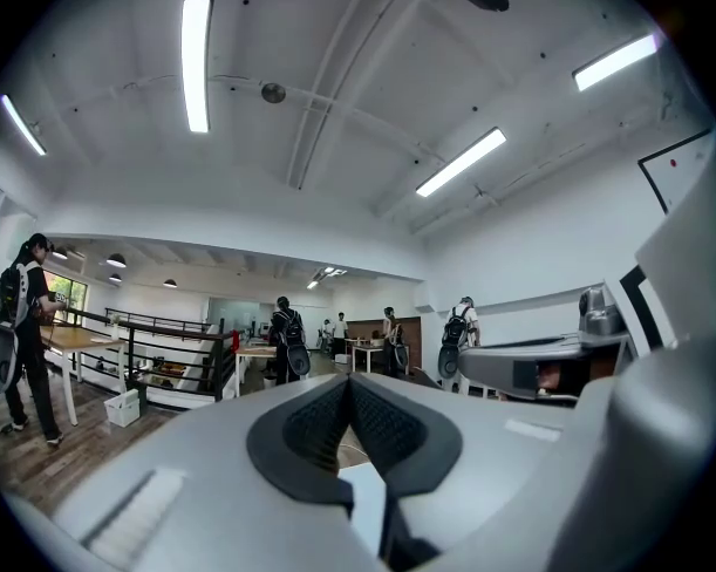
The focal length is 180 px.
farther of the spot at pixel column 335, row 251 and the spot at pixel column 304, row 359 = the spot at pixel column 335, row 251
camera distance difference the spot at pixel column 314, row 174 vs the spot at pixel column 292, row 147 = 0.4 m
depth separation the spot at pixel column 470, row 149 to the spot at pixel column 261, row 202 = 1.0 m
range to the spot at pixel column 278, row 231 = 2.4 m
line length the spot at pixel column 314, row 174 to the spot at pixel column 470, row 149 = 2.2 m
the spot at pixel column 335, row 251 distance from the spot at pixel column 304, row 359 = 1.7 m
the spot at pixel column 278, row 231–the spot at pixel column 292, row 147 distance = 1.3 m
